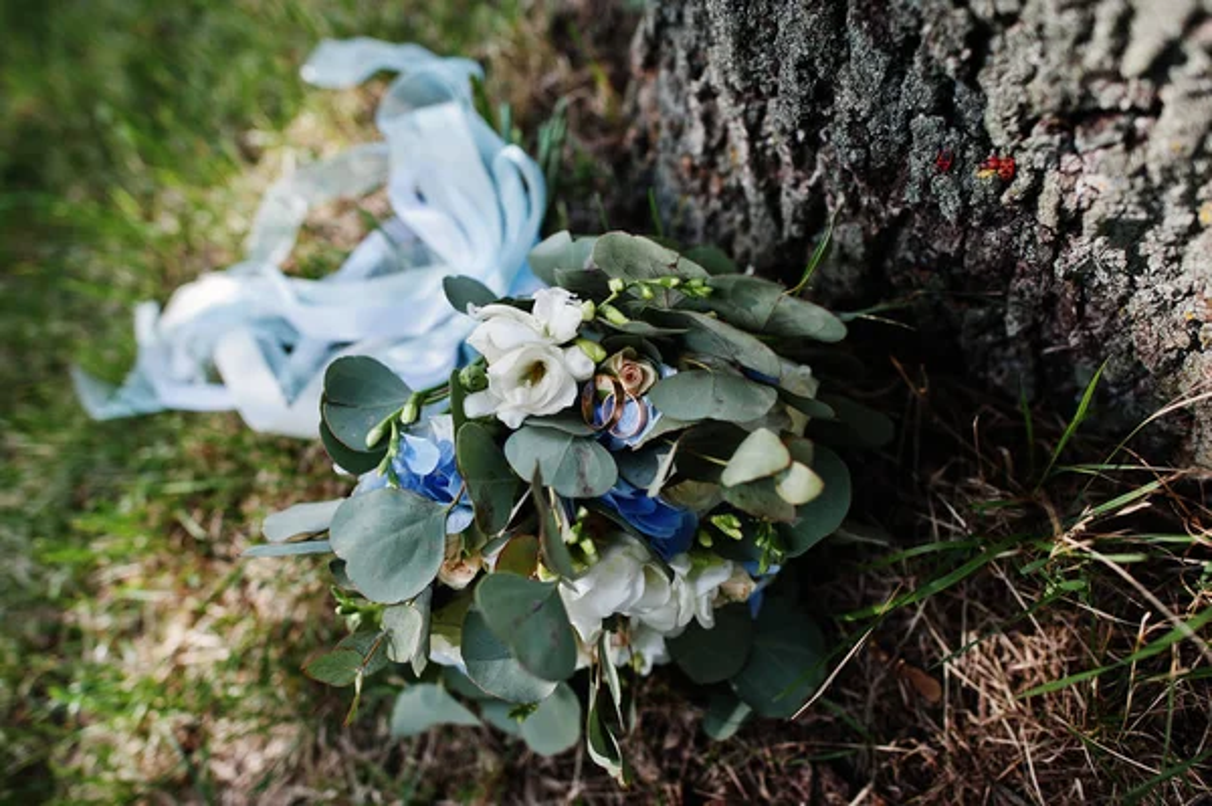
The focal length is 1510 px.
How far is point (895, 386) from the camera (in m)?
0.653
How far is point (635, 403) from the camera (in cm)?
54.3
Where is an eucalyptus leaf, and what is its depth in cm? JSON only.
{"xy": [390, 542], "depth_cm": 53.9}
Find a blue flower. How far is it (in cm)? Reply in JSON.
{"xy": [427, 469], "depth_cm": 54.6}
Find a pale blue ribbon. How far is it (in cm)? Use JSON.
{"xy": [376, 281], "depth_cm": 70.8}
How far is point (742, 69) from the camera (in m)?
0.589
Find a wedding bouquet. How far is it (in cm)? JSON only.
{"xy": [588, 499], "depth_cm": 55.0}
